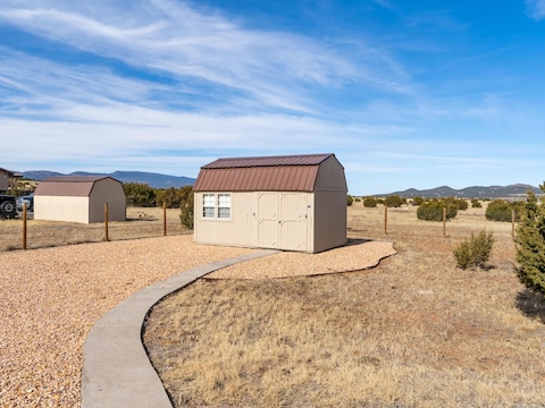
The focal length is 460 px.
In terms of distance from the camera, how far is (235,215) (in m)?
16.5

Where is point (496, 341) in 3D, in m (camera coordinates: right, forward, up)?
(3.43, 6.90, -2.11)

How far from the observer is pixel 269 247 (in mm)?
15826

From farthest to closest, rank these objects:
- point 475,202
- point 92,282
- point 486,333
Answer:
point 475,202, point 92,282, point 486,333

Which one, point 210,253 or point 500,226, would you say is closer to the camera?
point 210,253

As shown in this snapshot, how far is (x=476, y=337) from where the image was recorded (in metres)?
7.14

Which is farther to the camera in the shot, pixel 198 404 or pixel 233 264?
pixel 233 264

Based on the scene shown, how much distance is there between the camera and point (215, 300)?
29.3 ft

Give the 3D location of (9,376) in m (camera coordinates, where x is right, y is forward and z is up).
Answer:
(-2.88, 5.07, -1.90)

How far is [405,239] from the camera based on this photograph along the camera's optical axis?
787 inches

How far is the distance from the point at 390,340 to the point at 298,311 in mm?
2021

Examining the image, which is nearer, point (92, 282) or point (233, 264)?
point (92, 282)

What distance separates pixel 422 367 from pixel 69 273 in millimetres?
8786

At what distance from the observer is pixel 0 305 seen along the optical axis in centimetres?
823

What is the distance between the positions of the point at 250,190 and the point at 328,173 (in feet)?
9.29

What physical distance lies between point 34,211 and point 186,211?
1221 centimetres

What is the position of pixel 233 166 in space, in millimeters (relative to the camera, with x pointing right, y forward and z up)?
(-1446, 16928, 1405)

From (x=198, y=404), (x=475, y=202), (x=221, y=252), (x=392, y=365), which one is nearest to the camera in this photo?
(x=198, y=404)

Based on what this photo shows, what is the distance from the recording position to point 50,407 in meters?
4.35

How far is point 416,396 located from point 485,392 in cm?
80

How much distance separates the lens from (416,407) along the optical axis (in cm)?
454

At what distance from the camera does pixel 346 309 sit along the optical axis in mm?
8572

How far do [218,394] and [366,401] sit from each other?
5.00 feet
